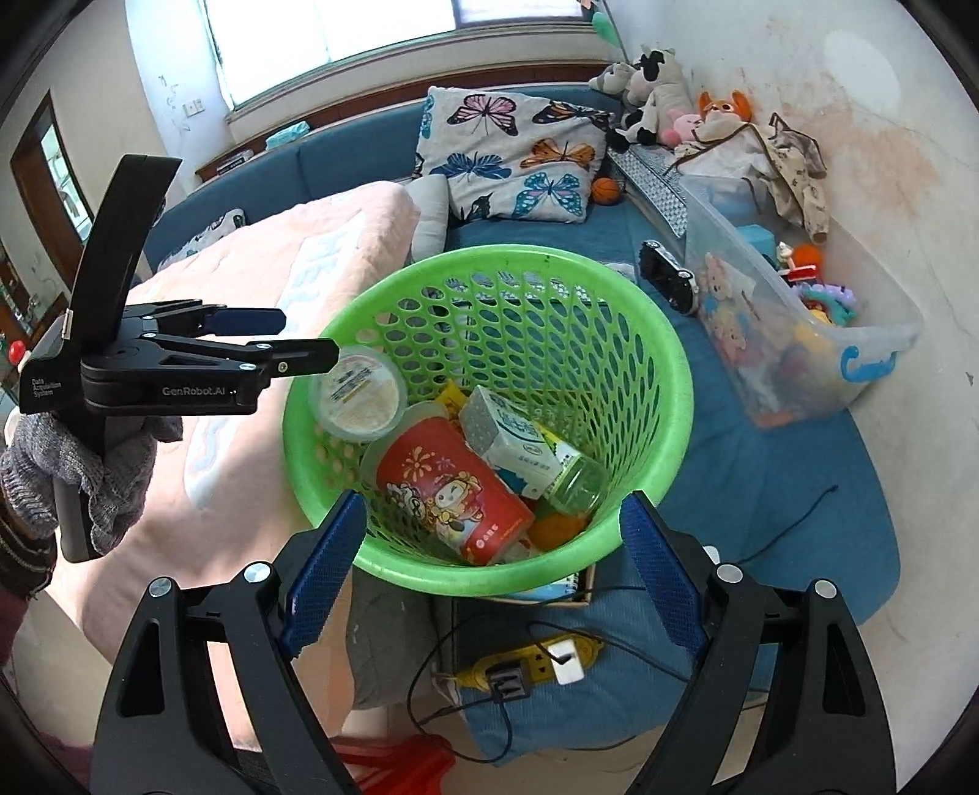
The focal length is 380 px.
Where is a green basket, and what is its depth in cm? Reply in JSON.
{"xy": [545, 326], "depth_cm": 34.2}
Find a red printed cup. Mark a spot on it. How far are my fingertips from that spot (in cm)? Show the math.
Where the fingertips would meet: at (496, 498), depth ≈ 12.9 cm
Red printed cup: at (423, 465), depth ≈ 24.9 cm
Ahead = object depth − fingertip depth = 24.9 − 12.9 = 12.0 cm
Right of the fingertips ≈ -4.8 cm
Down from the fingertips ≈ 1.1 cm
Straight-line distance = √(ahead² + right² + down²) = √(12.0² + (-4.8)² + 1.1²) = 13.0 cm
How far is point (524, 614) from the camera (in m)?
0.398
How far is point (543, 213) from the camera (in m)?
0.939
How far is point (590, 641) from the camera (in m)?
0.354
